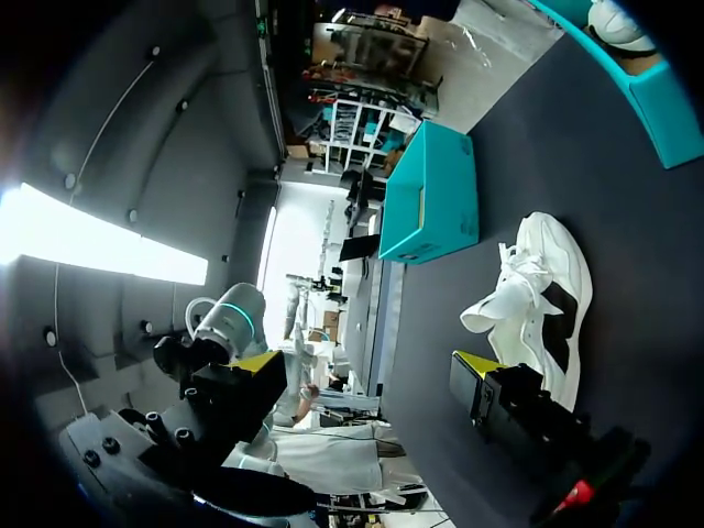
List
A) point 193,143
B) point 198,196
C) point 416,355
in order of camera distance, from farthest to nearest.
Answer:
point 198,196
point 193,143
point 416,355

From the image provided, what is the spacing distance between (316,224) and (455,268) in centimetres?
441.1

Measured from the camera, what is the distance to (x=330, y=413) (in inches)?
86.35

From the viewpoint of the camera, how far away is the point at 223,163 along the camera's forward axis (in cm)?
330.8

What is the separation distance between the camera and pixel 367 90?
8.179ft

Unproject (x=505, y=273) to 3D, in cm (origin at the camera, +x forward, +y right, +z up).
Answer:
(25.0, 16.8, -0.3)

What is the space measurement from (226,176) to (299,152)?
5.615 feet

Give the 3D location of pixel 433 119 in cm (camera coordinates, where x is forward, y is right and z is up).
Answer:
(269.9, 92.4, 216.3)

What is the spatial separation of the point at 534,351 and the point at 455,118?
9.018ft

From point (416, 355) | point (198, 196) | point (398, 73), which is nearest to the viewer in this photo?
point (416, 355)

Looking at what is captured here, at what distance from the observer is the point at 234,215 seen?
13.954 ft

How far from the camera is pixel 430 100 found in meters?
2.554

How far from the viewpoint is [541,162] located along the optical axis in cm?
27.6

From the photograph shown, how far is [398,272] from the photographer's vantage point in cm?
100.5

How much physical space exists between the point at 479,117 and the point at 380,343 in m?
2.117

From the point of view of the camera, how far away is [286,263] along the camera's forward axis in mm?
4476

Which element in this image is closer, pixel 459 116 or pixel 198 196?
pixel 459 116

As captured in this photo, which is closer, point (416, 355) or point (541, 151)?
point (541, 151)

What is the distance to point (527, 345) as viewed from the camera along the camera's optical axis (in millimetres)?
185

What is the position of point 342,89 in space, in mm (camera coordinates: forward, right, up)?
(2457, -366, 2497)

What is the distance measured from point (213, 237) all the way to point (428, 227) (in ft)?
14.414

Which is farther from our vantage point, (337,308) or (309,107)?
(337,308)

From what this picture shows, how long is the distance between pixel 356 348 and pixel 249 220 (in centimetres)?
404.9
